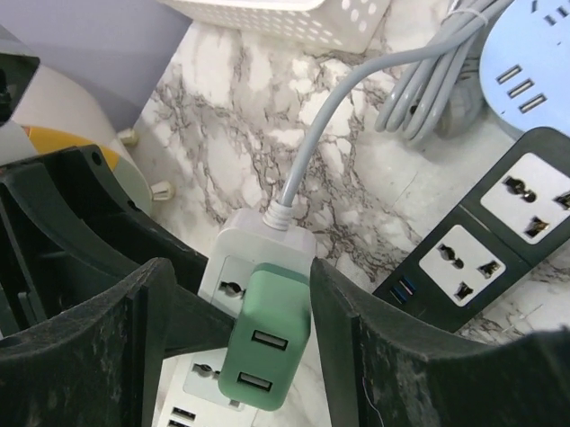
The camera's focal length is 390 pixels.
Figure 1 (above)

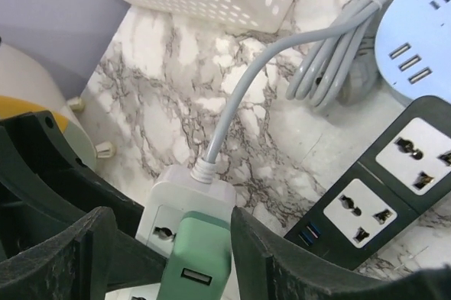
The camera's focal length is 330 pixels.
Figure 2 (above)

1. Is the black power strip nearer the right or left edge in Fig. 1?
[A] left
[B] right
B
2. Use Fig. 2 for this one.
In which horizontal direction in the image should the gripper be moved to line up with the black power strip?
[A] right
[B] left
A
